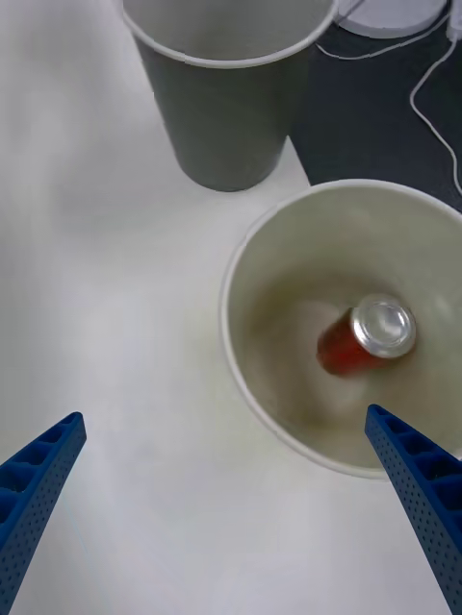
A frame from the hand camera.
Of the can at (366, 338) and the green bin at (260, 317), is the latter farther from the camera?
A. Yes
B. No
A
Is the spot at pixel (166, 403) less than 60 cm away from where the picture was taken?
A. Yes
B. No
A
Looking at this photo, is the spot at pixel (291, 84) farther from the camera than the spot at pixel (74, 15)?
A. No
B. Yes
A
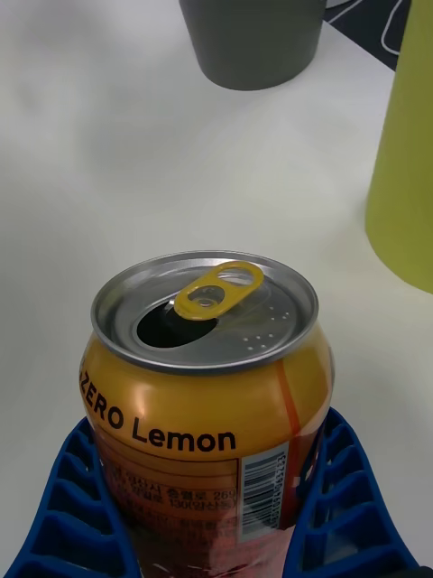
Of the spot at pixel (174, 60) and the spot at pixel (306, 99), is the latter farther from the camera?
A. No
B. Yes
A
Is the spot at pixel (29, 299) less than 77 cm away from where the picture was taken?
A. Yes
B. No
A
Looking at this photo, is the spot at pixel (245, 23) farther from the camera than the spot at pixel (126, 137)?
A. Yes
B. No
B
